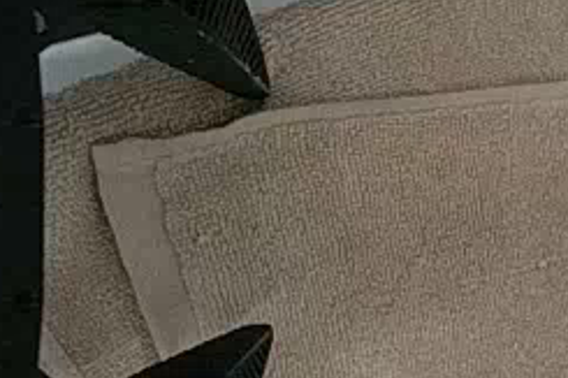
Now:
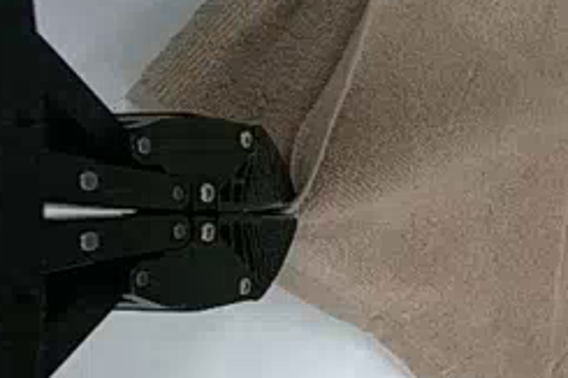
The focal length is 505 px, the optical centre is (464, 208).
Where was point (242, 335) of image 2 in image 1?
out of view
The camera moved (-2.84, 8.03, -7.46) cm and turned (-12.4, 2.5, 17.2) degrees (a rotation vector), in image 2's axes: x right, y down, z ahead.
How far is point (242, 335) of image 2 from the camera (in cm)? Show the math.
In image 1: out of view, so can't triangulate
Estimated depth: about 26.8 cm
